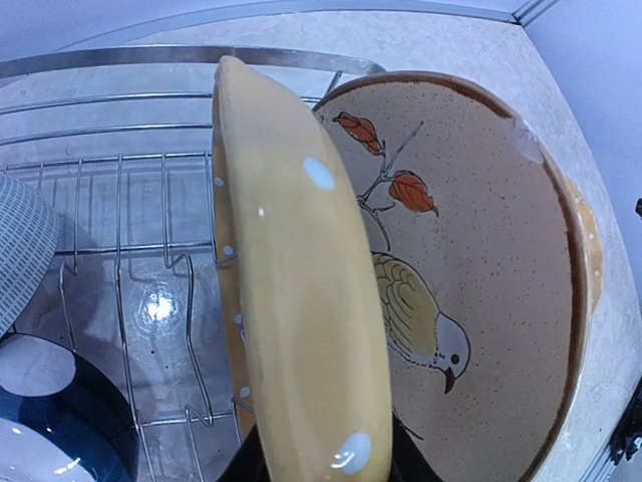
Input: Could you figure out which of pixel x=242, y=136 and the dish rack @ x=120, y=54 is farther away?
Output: the dish rack @ x=120, y=54
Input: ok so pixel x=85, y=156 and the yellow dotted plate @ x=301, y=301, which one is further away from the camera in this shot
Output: pixel x=85, y=156
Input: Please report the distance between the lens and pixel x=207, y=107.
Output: 26.0 cm
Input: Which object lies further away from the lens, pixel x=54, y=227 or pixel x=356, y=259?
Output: pixel x=54, y=227
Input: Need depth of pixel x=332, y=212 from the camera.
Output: 7.2 cm
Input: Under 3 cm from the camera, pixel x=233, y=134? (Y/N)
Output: N
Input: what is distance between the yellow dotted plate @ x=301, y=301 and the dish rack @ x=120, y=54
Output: 15.5 cm
